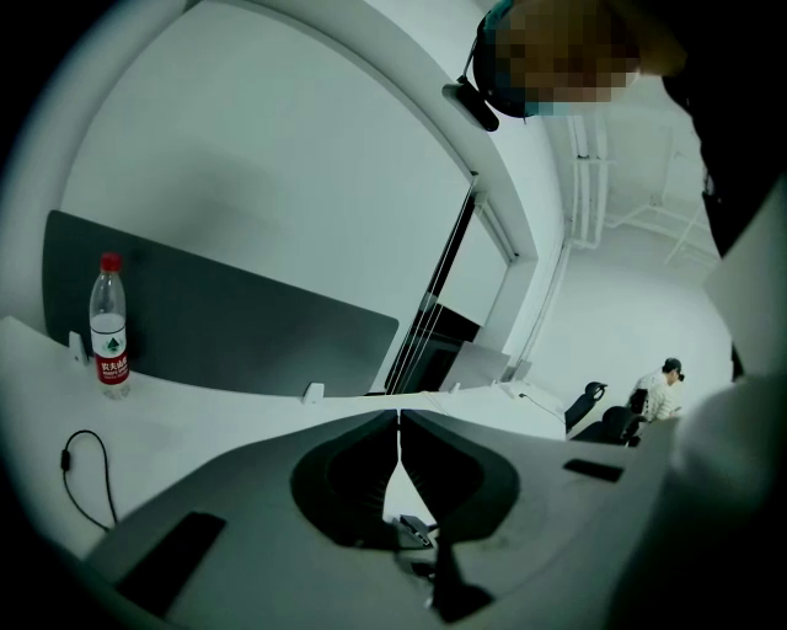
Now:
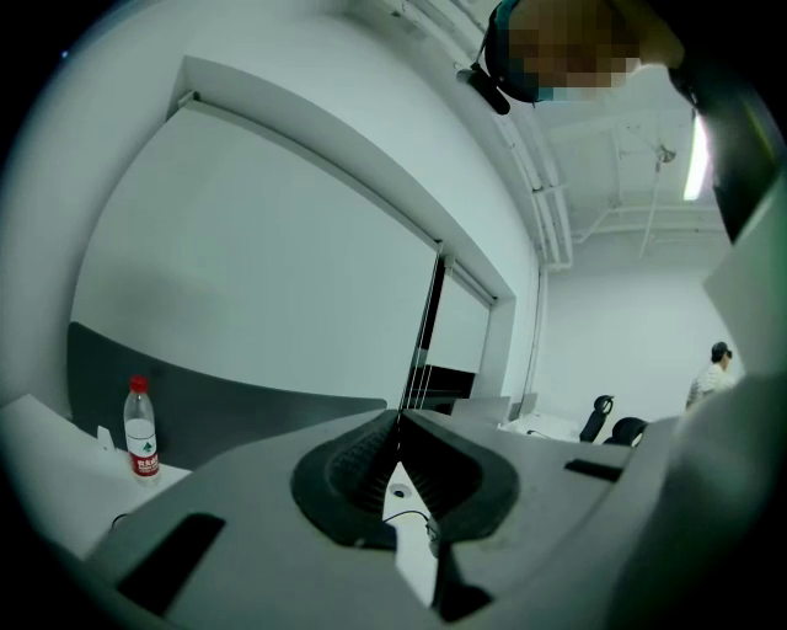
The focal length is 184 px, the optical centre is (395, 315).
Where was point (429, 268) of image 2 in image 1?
[459, 200]
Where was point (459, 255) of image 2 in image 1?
[492, 195]
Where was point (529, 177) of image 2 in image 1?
[577, 142]
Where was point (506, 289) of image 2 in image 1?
[530, 248]
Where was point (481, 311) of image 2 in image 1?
[500, 265]
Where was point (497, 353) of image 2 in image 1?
[506, 311]
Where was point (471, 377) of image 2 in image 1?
[476, 328]
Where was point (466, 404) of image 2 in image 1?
[468, 348]
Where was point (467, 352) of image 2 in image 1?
[478, 302]
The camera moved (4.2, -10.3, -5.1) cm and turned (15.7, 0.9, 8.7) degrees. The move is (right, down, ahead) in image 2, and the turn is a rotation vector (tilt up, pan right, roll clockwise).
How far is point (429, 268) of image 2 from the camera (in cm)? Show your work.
Same point in image 1: (459, 200)
Lens distortion: too large to triangulate
Depth ≈ 88.3 cm
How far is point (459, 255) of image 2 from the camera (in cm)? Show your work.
Same point in image 1: (492, 195)
Lens distortion: too large to triangulate
Depth ≈ 102.0 cm
